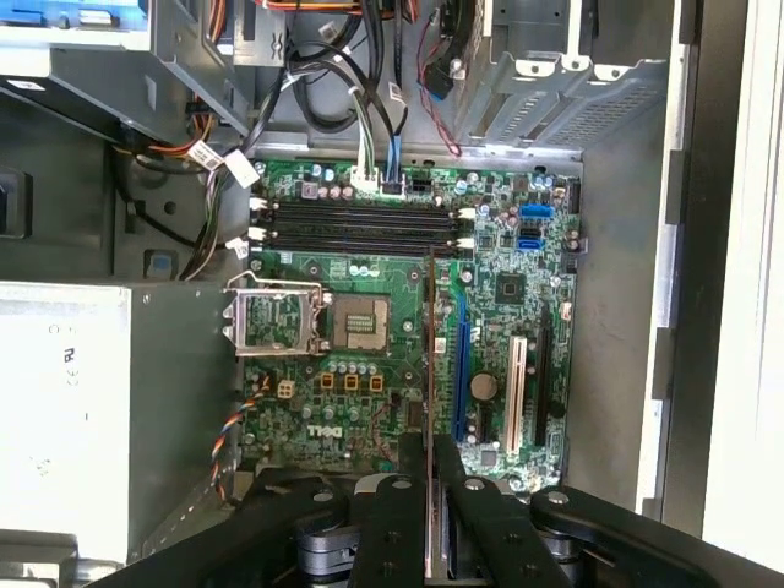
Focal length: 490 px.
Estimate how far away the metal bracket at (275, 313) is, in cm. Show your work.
Real span ~ 6.6 cm
Opposite edges: (223, 313), (317, 313)
Apparent span = 317 - 223 = 94 px
Depth = focal length * real span / apparent span = 490 * 6.6 / 94 = 34.4 cm
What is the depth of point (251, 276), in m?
0.357
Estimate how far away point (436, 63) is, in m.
0.305
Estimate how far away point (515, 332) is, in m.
0.360
